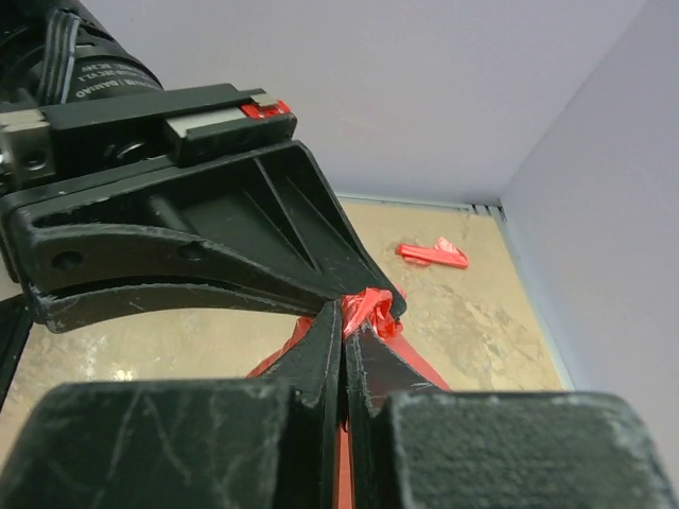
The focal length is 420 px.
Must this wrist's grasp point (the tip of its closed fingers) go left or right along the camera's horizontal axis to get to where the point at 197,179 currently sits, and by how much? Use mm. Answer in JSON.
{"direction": "left", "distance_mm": 48}

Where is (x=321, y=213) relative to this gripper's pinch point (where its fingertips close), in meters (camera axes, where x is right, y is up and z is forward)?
(-0.009, 0.037, 0.018)

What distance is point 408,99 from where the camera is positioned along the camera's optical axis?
65.2 centimetres

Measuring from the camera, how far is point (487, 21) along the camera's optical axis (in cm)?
56.7

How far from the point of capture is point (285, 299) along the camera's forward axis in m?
0.148

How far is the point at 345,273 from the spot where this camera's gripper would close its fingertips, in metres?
0.015

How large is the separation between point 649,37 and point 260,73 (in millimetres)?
534

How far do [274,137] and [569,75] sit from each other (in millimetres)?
665

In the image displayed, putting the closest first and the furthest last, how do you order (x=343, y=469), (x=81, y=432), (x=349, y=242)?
1. (x=81, y=432)
2. (x=343, y=469)
3. (x=349, y=242)

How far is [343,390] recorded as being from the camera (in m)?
0.086

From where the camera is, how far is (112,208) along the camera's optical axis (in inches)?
4.69

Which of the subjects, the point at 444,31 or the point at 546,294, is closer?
the point at 444,31

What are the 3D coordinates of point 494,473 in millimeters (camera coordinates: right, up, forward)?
(10, -15, 29)

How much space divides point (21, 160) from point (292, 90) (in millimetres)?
563

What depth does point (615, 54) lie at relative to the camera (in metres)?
0.606

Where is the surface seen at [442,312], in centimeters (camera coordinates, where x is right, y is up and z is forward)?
(14.6, -7.9, 64.1)

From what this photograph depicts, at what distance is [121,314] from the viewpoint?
0.142m

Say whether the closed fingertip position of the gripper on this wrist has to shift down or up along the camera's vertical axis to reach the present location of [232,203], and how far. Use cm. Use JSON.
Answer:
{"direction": "up", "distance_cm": 3.9}

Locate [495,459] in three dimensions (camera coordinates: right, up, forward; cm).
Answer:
(1.1, -1.4, 3.0)

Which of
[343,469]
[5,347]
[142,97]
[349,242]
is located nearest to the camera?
[343,469]

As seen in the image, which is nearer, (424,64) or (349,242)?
(349,242)

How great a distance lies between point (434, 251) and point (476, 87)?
0.267m

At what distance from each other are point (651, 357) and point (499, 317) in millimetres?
203

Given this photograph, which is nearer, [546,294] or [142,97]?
[142,97]

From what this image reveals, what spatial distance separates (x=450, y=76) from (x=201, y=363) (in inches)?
21.17

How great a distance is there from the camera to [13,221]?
0.105 m

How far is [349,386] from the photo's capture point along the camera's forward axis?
0.078 meters
